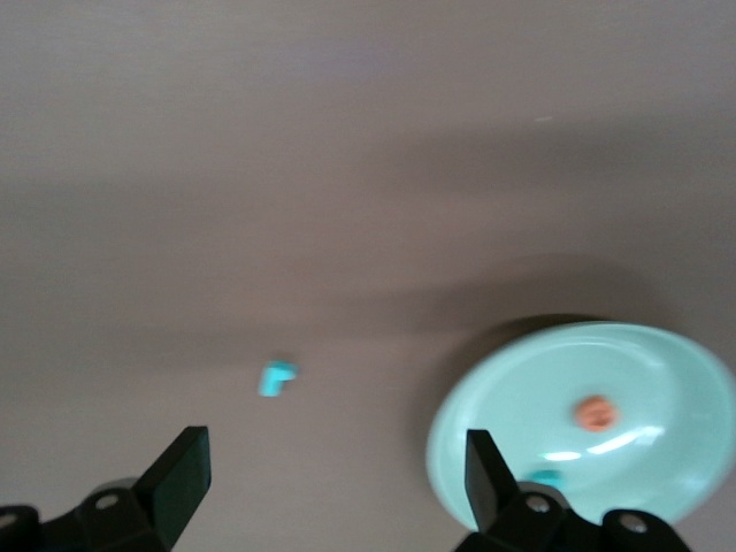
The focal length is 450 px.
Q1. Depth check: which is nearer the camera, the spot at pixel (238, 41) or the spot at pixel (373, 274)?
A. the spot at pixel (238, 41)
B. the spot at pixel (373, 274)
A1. A

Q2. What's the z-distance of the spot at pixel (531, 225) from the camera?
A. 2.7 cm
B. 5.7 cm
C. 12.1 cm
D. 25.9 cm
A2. D

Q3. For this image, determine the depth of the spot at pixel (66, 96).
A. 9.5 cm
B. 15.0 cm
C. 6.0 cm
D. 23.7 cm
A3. D

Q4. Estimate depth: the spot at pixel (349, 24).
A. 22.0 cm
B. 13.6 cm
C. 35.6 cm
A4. A

